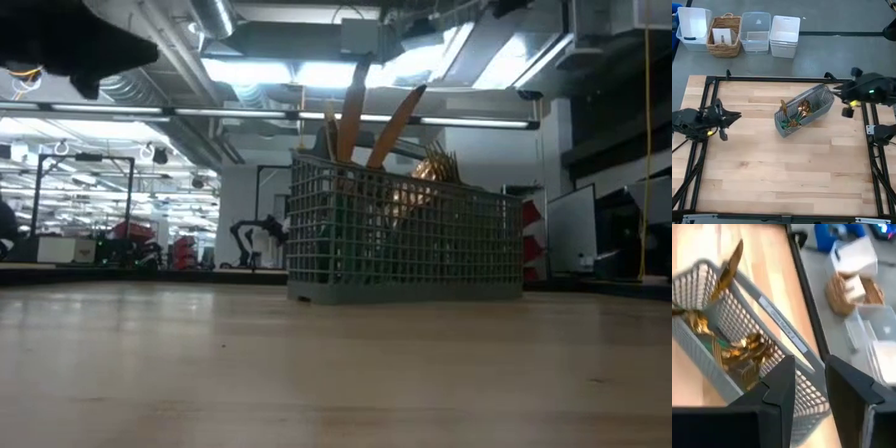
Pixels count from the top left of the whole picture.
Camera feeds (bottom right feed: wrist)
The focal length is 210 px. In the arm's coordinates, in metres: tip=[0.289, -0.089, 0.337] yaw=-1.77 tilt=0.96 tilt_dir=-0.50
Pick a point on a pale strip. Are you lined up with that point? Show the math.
Pale strip: pixel (777, 319)
Where the gripper would land if lowered straight down: (722, 430)
Error right in the picture ≈ 0.027 m
Error up in the picture ≈ 0.125 m
Picture right, in the arm's axes = (cos(yaw), sin(yaw)) = (cos(-1.77), sin(-1.77)) = (-0.198, -0.980)
Picture up, in the arm's axes = (-sin(yaw), cos(yaw)) = (0.980, -0.198)
Move = error right × picture right + error up × picture up = 0.027 × (-0.198, -0.980) + 0.125 × (0.980, -0.198) = (0.117, -0.051) m
Target = tip + move = (0.289, -0.089) + (0.117, -0.051) = (0.406, -0.140) m
Length of the move = √(0.117² + (-0.051)²) = 0.128 m
Lined up (within 0.02 m)? 0.128 ≥ 0.02, so no
